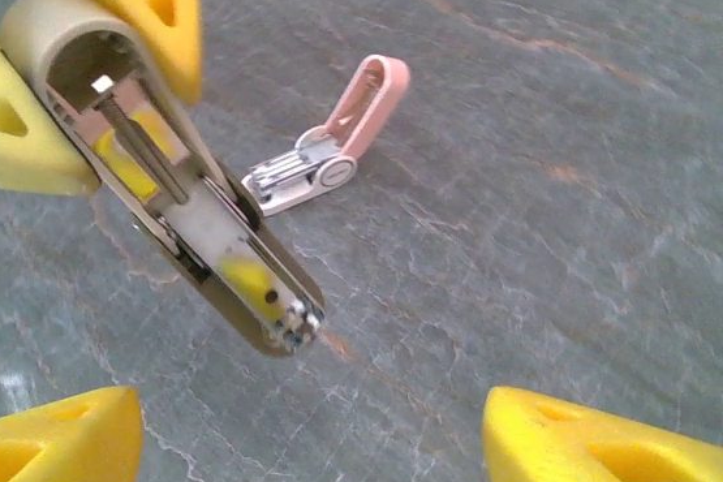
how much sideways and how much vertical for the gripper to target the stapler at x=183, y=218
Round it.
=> To face the stapler at x=183, y=218 head-on, the hand should translate 3 centimetres to the left and 2 centimetres up.
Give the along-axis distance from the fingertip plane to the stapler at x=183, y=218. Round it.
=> To be level with the stapler at x=183, y=218, the gripper must still advance 4 centimetres.
